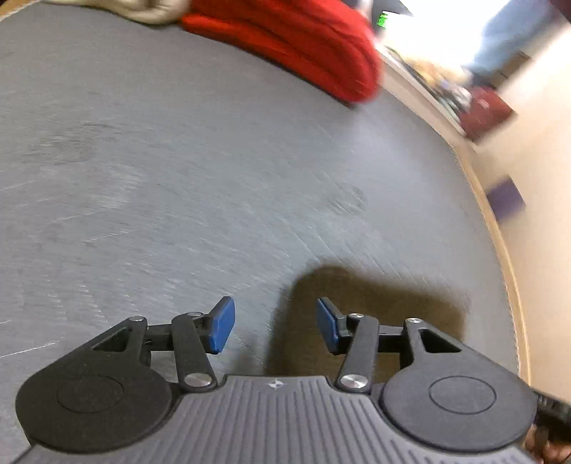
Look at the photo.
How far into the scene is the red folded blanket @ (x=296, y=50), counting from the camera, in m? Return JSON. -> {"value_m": 0.546}
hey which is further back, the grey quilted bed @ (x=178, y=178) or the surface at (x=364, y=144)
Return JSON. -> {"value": "surface at (x=364, y=144)"}
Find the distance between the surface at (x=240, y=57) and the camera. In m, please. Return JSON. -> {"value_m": 0.471}
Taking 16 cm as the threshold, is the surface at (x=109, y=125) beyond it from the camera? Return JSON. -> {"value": true}
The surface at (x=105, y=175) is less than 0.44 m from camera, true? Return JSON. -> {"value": true}
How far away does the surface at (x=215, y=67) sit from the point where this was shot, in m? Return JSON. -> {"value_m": 0.403}
